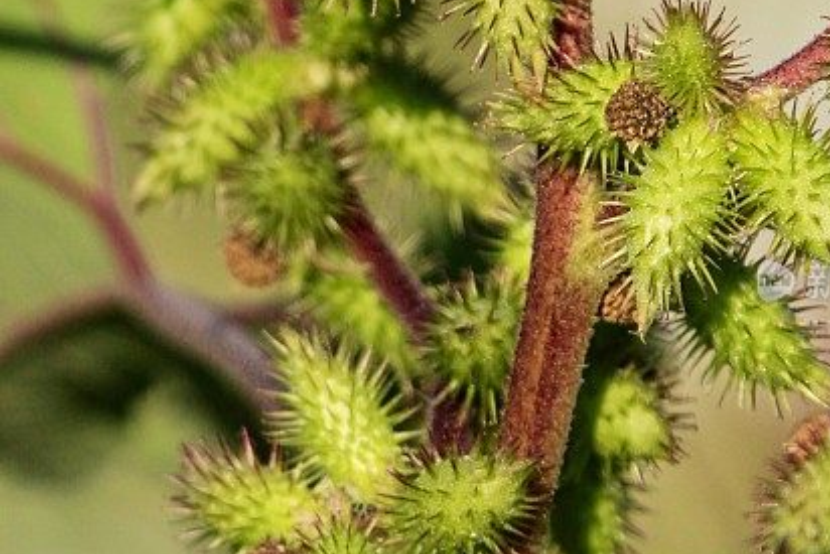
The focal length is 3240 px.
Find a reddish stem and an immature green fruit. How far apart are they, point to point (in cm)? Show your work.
Reddish stem: at (530, 442), depth ≈ 36.9 cm
Immature green fruit: at (673, 212), depth ≈ 33.7 cm
Gap in the image plane ≈ 3.0 cm
Depth gap = 36.9 - 33.7 = 3.2 cm
Distance = sqrt(gap in the image plane^2 + depth gap^2) = sqrt(3.0^2 + 3.2^2) = 4.4 cm
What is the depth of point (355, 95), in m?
0.441
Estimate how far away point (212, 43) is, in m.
0.452
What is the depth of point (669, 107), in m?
0.343
